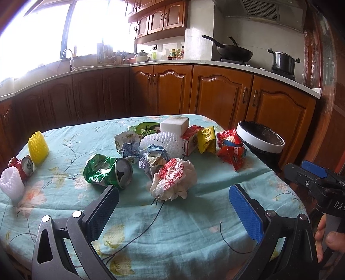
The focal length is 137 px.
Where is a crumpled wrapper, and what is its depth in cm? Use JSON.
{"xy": [173, 179], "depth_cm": 21.5}
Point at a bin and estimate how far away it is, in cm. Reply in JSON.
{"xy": [261, 144], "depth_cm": 37.6}
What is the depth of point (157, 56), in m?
1.341
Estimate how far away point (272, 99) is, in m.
0.645
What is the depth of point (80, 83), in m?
1.009
